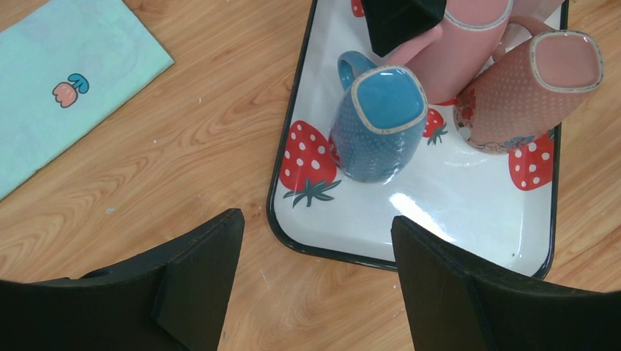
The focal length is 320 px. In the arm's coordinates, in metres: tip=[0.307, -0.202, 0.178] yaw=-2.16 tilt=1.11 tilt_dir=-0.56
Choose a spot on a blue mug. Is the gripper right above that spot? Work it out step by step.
Blue mug: pixel (381, 124)
Going straight down, the gripper lands at: (324, 236)
Offset right in the image ~ 0.040 m
Offset up in the image ~ 0.068 m
Image right, in the arm's axes = (cos(yaw), sin(yaw)) = (cos(-2.16), sin(-2.16)) = (-0.556, -0.831)
Image up, in the arm's axes = (-sin(yaw), cos(yaw)) = (0.831, -0.556)
Move = offset right * image right + offset up * image up = 0.040 * (-0.556, -0.831) + 0.068 * (0.831, -0.556) = (0.034, -0.071) m
Target = tip + move = (0.307, -0.202) + (0.034, -0.071) = (0.341, -0.273) m
Length of the move = sqrt(0.034**2 + (-0.071)**2) = 0.079 m
Lined up (within 0.02 m)? 0.079 >= 0.02, so no
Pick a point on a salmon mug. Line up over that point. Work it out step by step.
Salmon mug: pixel (527, 88)
Going straight down, the gripper lands at: (324, 236)
Offset right in the image ~ 0.149 m
Offset up in the image ~ 0.103 m
Image right, in the arm's axes = (cos(yaw), sin(yaw)) = (cos(-2.16), sin(-2.16)) = (-0.556, -0.831)
Image up, in the arm's axes = (-sin(yaw), cos(yaw)) = (0.831, -0.556)
Move = offset right * image right + offset up * image up = 0.149 * (-0.556, -0.831) + 0.103 * (0.831, -0.556) = (0.003, -0.181) m
Target = tip + move = (0.307, -0.202) + (0.003, -0.181) = (0.310, -0.383) m
Length of the move = sqrt(0.003**2 + (-0.181)**2) = 0.181 m
Lined up before moving (within 0.02 m)? 0.181 >= 0.02, so no
